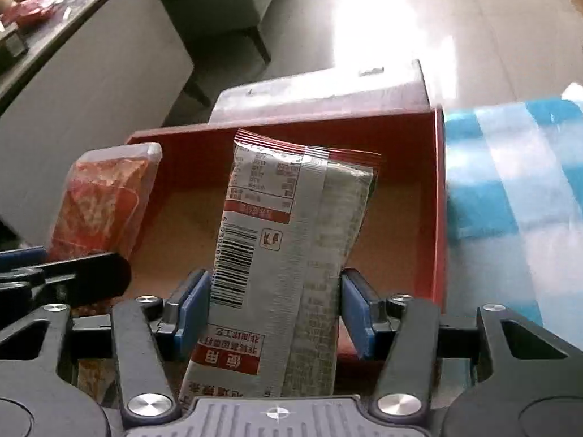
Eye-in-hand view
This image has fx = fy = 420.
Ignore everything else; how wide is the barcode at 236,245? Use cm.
1.2 cm
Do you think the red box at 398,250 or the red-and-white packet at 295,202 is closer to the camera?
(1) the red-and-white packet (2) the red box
(1) the red-and-white packet
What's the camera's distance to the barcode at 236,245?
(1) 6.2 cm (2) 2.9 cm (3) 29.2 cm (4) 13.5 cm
(4) 13.5 cm
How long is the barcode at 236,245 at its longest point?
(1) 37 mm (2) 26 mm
(2) 26 mm
